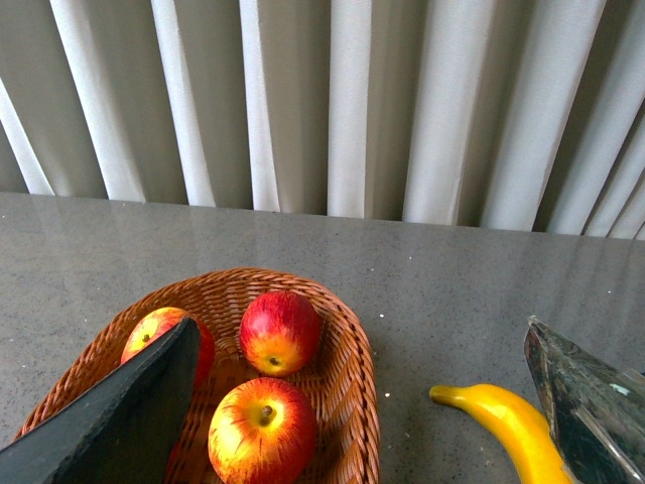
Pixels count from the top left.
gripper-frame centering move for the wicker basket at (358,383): Right: 0.7 inches, then down: 6.5 inches
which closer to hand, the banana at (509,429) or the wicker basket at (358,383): The wicker basket
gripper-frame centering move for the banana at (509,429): Right: 5.6 inches, then down: 8.6 inches
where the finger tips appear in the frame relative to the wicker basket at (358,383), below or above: Above
